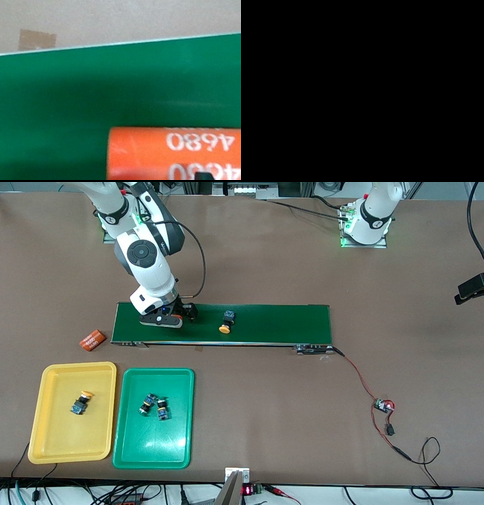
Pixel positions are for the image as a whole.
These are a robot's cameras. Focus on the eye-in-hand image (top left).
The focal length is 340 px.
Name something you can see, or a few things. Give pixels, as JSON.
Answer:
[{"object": "orange cylinder", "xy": [187, 171]}]

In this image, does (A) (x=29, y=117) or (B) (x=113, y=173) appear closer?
(B) (x=113, y=173)

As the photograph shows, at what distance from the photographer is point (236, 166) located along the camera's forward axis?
0.173 meters

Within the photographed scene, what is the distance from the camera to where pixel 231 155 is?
0.573 feet

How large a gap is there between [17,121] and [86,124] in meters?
0.042

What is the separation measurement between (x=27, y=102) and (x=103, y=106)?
0.148 ft

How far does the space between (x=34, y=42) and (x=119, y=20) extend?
7.0cm

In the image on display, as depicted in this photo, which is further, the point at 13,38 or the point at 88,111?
the point at 13,38

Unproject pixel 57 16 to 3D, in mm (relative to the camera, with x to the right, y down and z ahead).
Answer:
(-50, -59, 264)

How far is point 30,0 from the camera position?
10.35 inches

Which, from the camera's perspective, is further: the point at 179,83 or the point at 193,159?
the point at 179,83

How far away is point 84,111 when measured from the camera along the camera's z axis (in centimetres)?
20.4

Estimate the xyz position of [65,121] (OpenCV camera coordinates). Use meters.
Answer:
(-0.033, 0.019, 0.206)

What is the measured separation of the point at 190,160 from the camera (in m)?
0.175

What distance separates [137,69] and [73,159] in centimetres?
6.8

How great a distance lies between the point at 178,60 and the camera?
0.197 metres

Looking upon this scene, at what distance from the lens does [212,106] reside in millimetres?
201

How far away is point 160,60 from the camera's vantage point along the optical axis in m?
0.197
